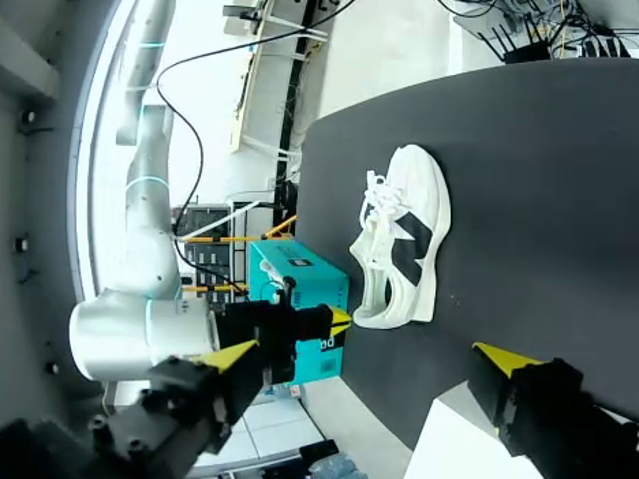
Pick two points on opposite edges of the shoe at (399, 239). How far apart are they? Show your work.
True size ≈ 28.0 cm
Edge pixels: (382, 327), (417, 146)
Apparent size = √((417 − 382)² + (327 − 146)²) = 184 px
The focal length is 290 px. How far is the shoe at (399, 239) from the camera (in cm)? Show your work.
Distance from the camera = focal length × true size ÷ apparent size = 290 × 28.0 ÷ 184 = 44.1 cm
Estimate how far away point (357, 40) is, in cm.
205.1
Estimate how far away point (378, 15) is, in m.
1.778
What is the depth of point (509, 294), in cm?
33.5
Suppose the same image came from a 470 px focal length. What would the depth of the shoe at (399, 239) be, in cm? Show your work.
Distance from the camera = focal length × true size ÷ apparent size = 470 × 28.0 ÷ 184 = 71.5 cm
